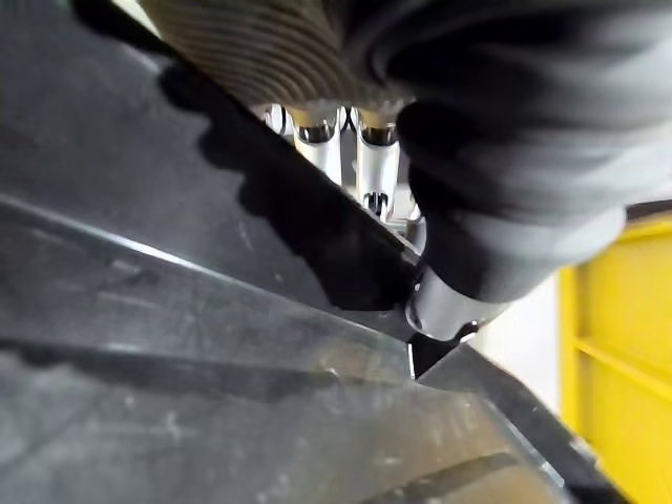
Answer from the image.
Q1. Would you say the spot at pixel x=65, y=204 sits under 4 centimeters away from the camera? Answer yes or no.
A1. No

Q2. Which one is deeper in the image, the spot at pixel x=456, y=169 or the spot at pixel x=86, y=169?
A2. The spot at pixel x=86, y=169

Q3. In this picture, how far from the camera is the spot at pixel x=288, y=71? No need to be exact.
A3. About 8 centimeters

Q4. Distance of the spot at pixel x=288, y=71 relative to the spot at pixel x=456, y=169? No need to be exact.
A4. About 5 centimeters

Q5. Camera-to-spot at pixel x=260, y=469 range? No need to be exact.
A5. About 8 centimeters

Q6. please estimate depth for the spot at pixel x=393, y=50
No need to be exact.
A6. About 5 centimeters

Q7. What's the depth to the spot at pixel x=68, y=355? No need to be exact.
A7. About 7 centimeters

